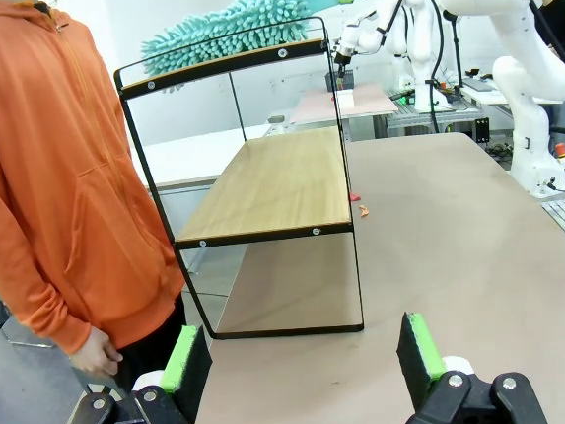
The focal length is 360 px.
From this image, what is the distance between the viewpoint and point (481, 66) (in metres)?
2.95

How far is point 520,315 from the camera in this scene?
38.3cm

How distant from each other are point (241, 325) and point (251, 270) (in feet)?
0.43

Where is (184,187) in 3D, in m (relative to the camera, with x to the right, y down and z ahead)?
(-0.327, -0.082, 1.168)

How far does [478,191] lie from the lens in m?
0.69

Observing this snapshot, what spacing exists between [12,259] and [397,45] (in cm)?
260.3

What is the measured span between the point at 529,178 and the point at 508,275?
0.58 metres

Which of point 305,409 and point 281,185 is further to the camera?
point 281,185

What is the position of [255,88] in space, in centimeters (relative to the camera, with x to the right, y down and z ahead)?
(-26.1, -123.7, 342.2)

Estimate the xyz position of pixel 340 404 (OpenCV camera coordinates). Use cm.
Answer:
(6.3, 20.5, 34.0)

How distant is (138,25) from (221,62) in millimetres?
2062

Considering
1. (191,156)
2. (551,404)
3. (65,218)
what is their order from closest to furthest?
(551,404) → (65,218) → (191,156)

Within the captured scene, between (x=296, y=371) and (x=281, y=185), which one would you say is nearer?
(x=296, y=371)

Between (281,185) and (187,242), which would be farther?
(281,185)

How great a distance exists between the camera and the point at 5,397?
4.387 ft

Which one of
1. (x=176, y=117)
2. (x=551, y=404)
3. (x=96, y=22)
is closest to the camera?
(x=551, y=404)

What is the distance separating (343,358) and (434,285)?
18.0 cm

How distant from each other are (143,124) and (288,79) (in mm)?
1873

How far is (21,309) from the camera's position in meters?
0.45

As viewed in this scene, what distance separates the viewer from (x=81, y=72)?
1.801 ft

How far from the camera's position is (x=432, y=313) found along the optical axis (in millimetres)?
430

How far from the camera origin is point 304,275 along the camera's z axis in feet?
1.83

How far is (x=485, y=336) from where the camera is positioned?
0.37m
